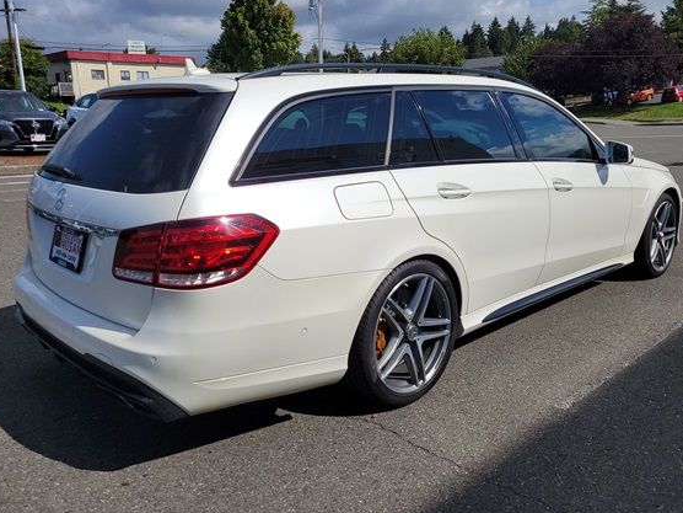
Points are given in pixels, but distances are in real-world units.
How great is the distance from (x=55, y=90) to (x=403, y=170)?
63.1 m

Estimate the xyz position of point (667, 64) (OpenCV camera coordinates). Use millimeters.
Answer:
(25900, -15222, 49432)

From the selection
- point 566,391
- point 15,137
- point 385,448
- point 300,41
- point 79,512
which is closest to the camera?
point 79,512

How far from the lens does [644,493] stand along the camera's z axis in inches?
99.3

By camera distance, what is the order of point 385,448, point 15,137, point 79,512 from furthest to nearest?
1. point 15,137
2. point 385,448
3. point 79,512

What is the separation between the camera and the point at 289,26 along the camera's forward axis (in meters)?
34.3

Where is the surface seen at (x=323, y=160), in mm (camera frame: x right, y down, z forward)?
(-84, -449, 2912)

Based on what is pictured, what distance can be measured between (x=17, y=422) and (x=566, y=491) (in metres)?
2.58

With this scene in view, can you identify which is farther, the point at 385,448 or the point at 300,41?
the point at 300,41

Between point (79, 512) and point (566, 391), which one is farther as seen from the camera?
point (566, 391)

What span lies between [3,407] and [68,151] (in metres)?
1.37

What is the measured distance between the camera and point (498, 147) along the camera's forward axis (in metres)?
3.83

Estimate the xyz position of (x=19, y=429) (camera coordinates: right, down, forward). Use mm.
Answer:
(-1564, 840, 3023)

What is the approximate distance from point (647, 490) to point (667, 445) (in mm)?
407

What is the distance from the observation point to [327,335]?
2.79 m

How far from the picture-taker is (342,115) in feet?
10.1

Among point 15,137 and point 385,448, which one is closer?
point 385,448

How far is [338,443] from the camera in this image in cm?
294

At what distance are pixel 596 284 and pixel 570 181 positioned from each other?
1.47 m

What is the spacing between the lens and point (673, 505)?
2.45 m

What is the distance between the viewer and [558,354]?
3880 mm

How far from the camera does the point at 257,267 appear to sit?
253cm

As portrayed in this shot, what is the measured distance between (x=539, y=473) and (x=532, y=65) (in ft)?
213
